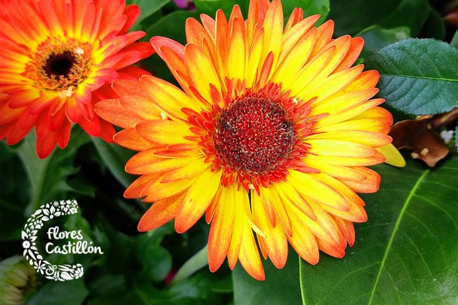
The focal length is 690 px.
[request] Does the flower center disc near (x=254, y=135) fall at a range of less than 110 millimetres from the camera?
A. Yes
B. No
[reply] B
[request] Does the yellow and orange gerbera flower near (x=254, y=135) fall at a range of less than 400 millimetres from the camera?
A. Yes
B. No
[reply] A
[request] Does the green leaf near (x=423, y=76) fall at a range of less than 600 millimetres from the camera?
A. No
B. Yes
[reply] B
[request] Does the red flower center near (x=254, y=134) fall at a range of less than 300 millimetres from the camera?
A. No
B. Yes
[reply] B
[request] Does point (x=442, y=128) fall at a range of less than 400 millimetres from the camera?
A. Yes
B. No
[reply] A
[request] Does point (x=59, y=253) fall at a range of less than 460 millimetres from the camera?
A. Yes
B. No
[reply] A
